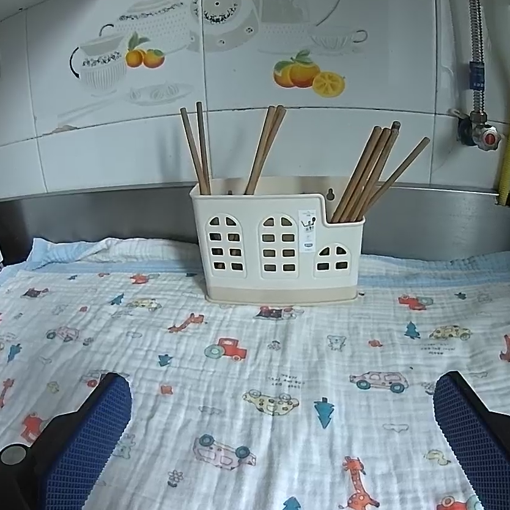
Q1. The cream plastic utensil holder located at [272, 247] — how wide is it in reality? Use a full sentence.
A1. Measured across, the cream plastic utensil holder located at [272, 247] comes to 18.7 cm.

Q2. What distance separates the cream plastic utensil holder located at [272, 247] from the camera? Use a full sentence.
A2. The distance between the lens and the cream plastic utensil holder located at [272, 247] is 42.4 cm.

